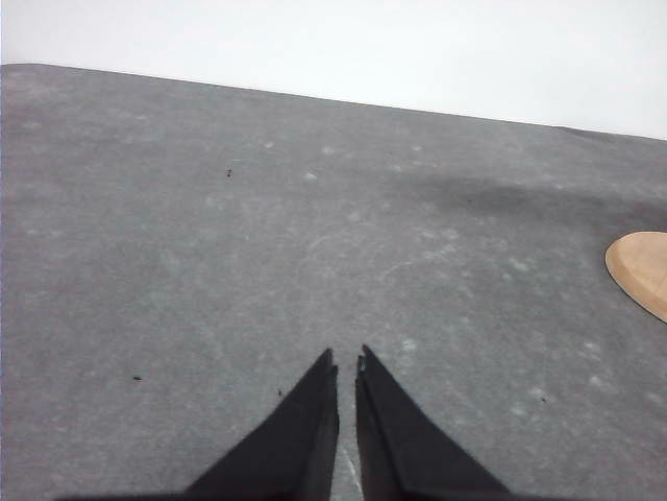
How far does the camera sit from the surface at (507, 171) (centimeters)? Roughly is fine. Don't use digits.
fifty-six centimetres
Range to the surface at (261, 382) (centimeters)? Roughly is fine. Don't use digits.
twenty-five centimetres
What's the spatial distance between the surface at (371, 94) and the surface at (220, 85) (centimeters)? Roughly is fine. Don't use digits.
twenty-two centimetres
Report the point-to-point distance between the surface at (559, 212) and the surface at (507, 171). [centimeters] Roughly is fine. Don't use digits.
ten centimetres
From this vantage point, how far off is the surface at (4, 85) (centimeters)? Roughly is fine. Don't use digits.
fifty-seven centimetres
